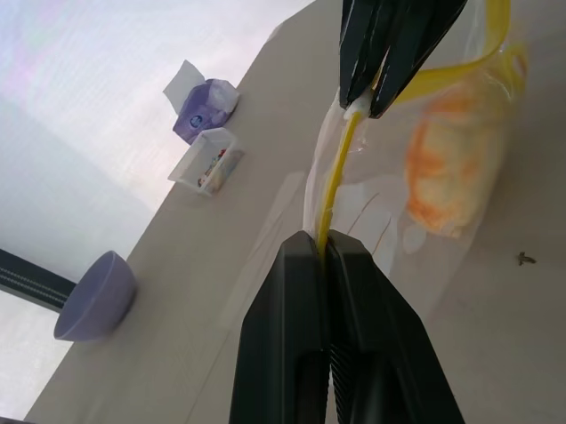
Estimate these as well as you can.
Prompt: Depth reading at the orange snack near x=448, y=172?
Response: 18 centimeters

Prompt: Let me check the distance from the spot at x=354, y=328 to the orange snack near x=448, y=172.
Response: 15 centimeters

Prompt: What's the camera-distance offset of the spot at x=0, y=322 beyond the spot at x=166, y=369?
Response: 36 centimeters

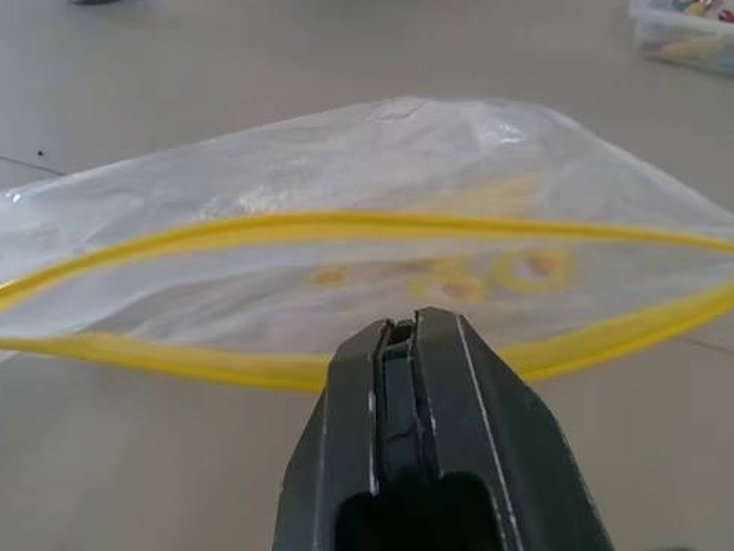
Prompt: Depth reading at the spot at x=514, y=391?
Response: 7 centimeters

Prompt: Let me check the distance from the spot at x=290, y=475 to the spot at x=458, y=424.
Response: 2 centimeters

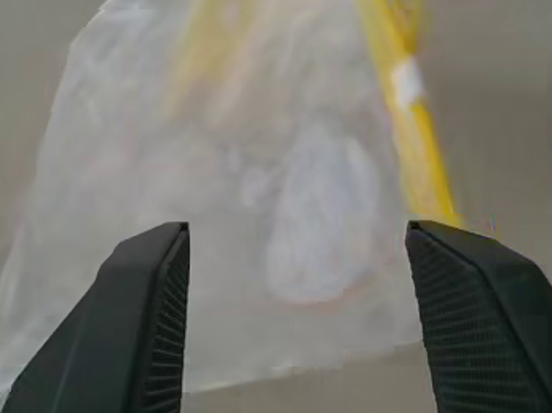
Prompt: Depth reading at the spot at x=302, y=295?
Response: 20 centimeters

Prompt: Let me check the distance from the spot at x=189, y=47 to the spot at x=134, y=380.
Response: 23 centimeters

